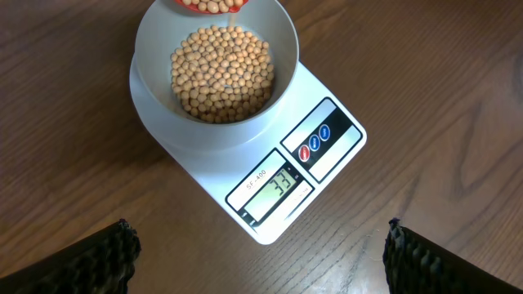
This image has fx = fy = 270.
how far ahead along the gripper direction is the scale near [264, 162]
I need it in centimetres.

The scale near [264, 162]: 14.6 centimetres.

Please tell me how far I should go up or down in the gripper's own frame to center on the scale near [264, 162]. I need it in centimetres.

For the arm to point straight at the scale near [264, 162], its up/down shift in gripper coordinates is 4.9 centimetres down.

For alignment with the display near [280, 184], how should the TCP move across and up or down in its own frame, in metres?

You'd move 0.017 metres to the right and 0.068 metres down.

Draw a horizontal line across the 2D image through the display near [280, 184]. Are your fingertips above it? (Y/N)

N.

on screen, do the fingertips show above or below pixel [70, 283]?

The fingertips appear above pixel [70, 283] in the 2D image.

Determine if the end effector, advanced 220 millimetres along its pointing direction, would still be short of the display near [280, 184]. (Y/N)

N

